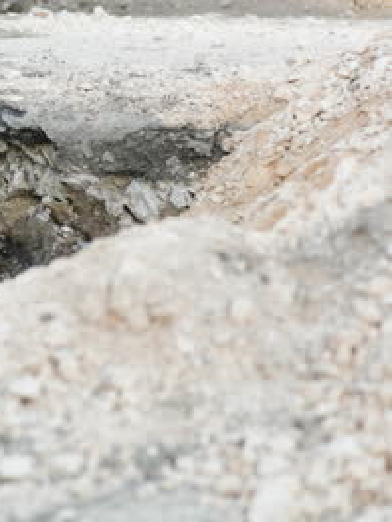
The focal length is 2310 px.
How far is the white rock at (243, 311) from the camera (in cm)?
379.1
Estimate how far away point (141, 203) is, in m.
8.133
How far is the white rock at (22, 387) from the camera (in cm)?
372.3
